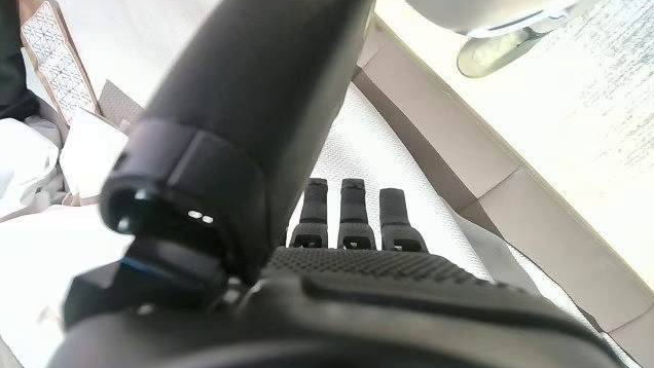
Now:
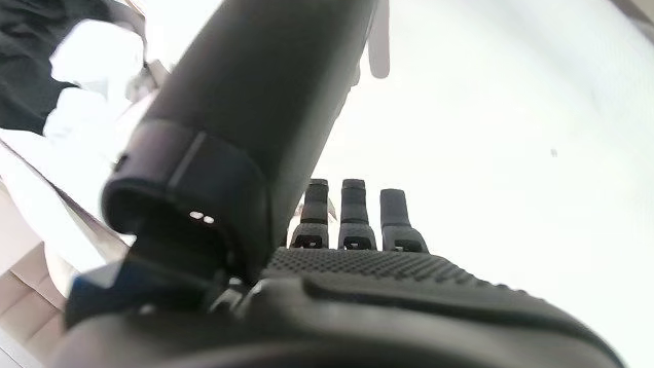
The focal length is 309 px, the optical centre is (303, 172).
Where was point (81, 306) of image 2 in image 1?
on the gripper
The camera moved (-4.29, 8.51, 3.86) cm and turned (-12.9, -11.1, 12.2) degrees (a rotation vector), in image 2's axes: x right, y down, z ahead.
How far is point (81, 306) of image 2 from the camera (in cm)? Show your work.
Match in image 1: it moves with the camera, so can't triangulate
Depth by eye ≈ 5.8 cm
